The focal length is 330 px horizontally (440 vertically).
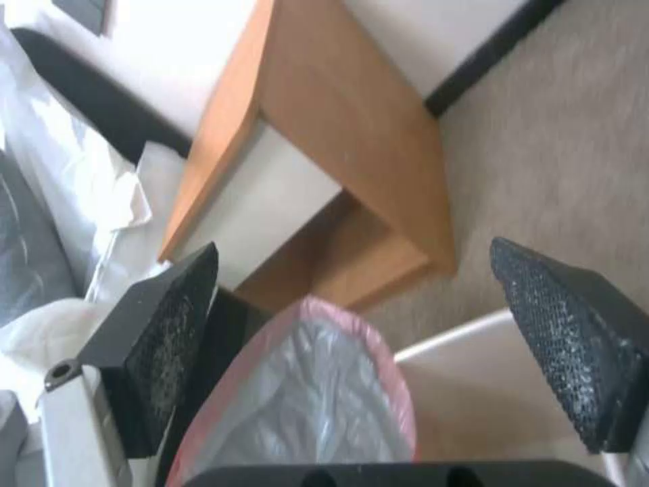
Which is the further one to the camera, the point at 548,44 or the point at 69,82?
the point at 69,82

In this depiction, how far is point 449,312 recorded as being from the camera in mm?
627

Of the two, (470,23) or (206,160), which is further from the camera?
(470,23)

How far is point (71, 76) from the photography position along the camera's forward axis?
2.510ft

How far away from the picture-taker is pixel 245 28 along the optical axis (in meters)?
0.675

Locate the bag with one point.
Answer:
[311,400]

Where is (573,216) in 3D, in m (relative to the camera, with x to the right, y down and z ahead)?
(0.394, -0.030, 0.513)

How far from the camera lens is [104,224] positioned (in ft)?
2.369

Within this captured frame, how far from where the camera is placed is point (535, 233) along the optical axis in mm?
551

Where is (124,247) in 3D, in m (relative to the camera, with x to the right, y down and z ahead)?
(-0.434, 0.010, 0.706)

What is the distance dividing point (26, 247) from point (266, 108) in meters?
0.610

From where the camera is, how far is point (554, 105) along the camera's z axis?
1.929ft

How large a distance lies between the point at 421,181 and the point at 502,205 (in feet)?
0.499

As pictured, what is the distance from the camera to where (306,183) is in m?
0.493

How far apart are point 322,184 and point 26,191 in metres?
0.677

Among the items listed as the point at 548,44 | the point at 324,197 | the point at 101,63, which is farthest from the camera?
the point at 101,63

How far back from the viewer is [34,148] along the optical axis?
0.714 meters

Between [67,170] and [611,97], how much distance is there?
1.065 metres
